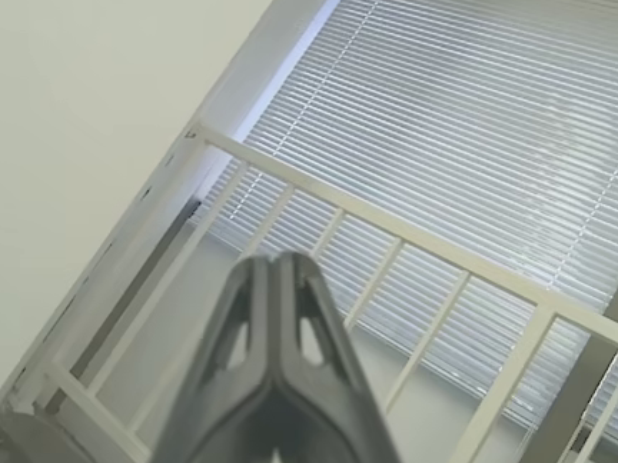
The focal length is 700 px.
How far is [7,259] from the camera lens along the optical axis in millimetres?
1290

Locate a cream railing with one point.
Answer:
(467, 269)

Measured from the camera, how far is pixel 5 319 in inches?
51.57

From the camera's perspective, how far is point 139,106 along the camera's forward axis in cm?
132.0

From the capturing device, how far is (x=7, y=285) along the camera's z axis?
1.299 m

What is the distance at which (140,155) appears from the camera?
4.406ft

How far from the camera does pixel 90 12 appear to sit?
1.250 metres

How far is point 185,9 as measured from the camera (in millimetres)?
1313

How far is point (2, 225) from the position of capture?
1274 mm
